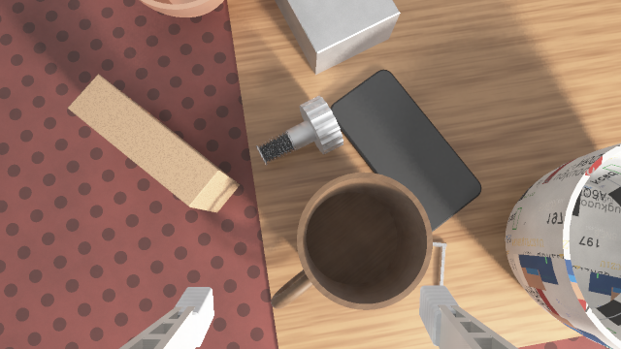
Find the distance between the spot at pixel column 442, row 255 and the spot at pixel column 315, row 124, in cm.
16
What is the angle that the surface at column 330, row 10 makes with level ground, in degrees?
0
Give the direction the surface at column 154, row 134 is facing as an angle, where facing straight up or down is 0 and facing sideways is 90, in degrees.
0
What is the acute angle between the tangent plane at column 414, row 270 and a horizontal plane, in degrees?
88
